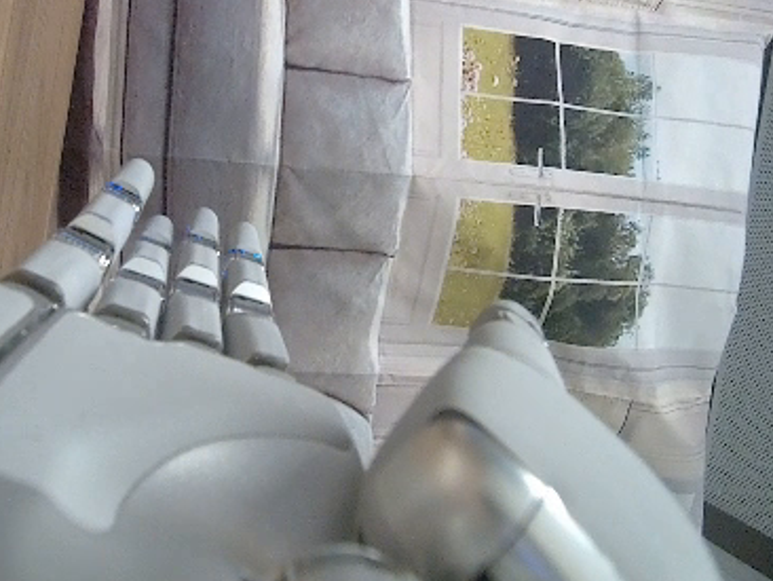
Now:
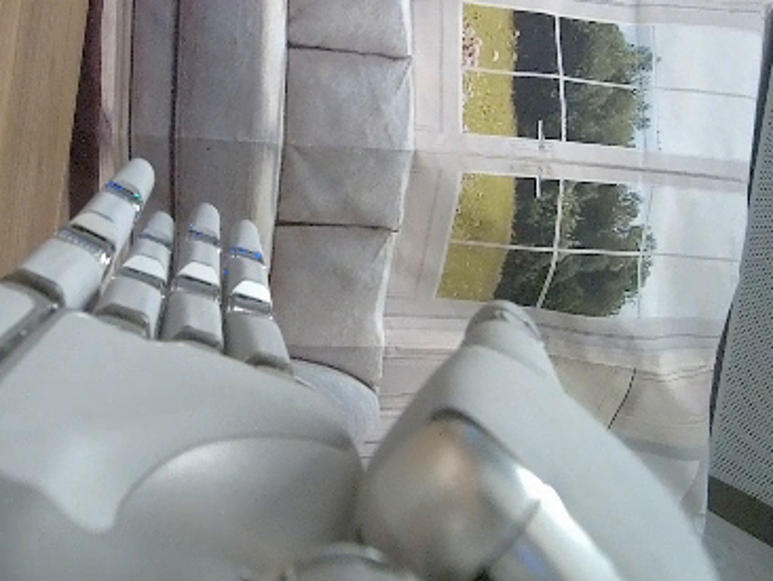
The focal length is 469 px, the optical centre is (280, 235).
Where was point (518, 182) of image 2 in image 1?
[516, 210]
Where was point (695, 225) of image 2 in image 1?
[694, 255]
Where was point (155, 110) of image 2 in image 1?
[148, 129]
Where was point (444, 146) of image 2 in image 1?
[442, 172]
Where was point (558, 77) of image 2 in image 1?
[558, 104]
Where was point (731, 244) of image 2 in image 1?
[729, 275]
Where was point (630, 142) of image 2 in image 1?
[629, 171]
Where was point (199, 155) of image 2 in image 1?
[192, 175]
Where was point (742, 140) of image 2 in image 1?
[742, 171]
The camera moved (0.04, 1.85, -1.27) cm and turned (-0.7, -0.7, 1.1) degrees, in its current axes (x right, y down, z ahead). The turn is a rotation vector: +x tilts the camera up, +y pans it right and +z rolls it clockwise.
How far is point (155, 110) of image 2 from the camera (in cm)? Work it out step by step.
In image 1: (148, 129)
Lens distortion: small, but non-square pixels can throw off triangulation
Depth by eye: about 53.0 cm
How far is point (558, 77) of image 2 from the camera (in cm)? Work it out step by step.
In image 1: (558, 104)
Lens distortion: small, but non-square pixels can throw off triangulation
Depth by eye: about 58.2 cm
